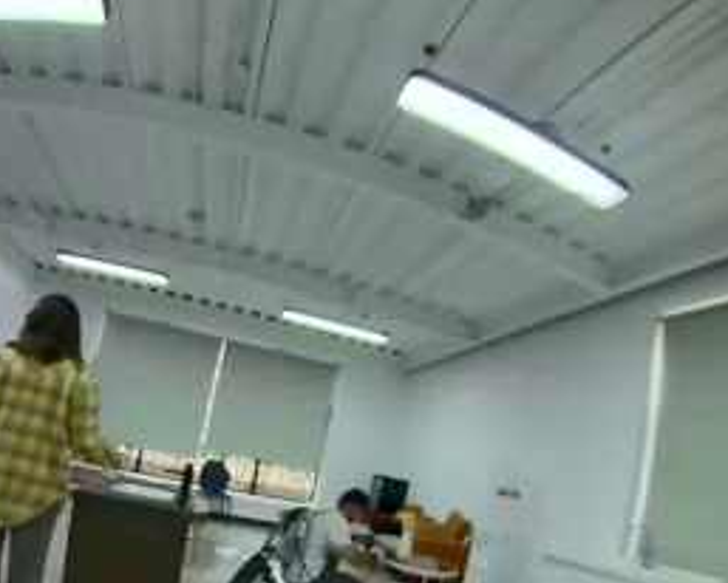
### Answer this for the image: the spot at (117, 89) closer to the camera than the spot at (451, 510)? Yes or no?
yes

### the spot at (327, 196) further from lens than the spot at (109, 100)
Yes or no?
yes

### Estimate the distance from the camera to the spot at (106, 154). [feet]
9.8 ft

